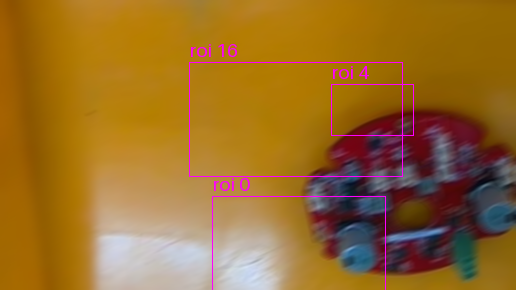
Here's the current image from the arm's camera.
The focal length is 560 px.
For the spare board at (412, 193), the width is 9 cm.
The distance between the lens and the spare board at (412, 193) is 25 cm.
